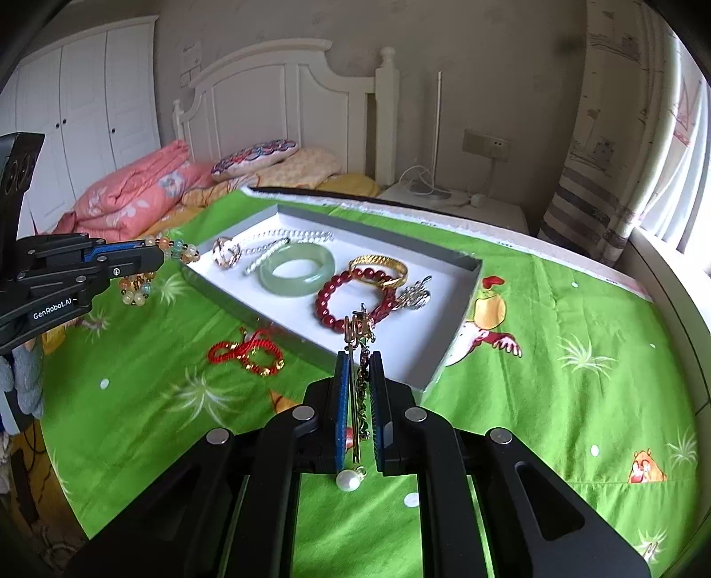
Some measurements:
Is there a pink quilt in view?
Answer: Yes
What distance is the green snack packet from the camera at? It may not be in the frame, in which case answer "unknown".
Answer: unknown
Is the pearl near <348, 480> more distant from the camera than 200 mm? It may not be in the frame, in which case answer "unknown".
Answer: No
